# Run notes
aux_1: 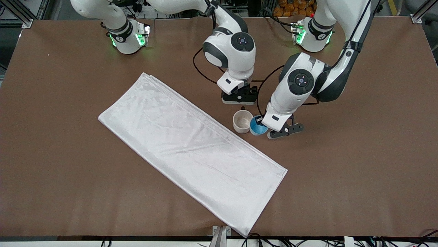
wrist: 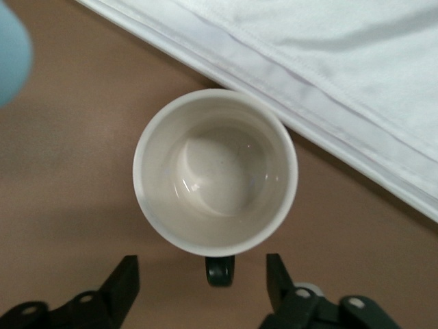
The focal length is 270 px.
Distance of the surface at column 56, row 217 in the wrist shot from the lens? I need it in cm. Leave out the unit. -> 24.2
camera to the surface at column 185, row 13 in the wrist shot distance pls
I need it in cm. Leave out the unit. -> 21.8
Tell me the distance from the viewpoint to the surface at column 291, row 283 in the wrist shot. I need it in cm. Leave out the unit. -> 11.9
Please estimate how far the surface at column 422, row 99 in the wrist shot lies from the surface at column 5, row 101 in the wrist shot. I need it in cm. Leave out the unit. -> 35.7
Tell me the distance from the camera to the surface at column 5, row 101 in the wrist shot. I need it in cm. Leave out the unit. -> 23.6
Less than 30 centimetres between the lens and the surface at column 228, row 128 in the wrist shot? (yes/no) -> Yes
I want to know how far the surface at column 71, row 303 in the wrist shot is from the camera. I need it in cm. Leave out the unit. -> 10.5
